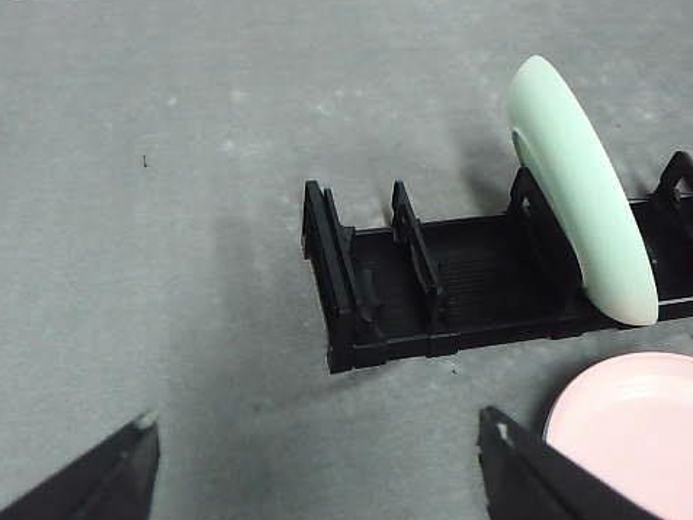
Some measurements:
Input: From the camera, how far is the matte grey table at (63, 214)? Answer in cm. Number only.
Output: 53.7
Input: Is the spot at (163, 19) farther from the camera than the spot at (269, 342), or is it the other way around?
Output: spot at (163, 19)
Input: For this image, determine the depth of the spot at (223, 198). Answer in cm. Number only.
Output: 56.3
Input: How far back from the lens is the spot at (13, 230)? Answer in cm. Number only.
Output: 52.3
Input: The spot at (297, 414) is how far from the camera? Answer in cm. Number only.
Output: 44.7
